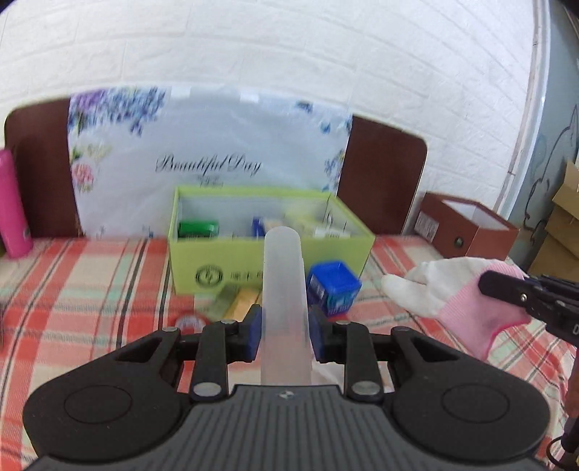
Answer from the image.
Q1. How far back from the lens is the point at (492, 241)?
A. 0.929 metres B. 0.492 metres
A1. B

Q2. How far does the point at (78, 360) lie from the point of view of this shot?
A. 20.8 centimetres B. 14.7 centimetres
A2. A

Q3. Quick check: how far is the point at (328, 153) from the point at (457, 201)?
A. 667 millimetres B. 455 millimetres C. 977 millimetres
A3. B

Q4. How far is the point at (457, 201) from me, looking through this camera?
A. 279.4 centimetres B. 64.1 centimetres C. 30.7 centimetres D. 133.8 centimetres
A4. B

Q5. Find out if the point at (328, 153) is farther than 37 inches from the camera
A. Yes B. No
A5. B

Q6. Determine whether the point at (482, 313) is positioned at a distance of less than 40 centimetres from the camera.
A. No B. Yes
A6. B

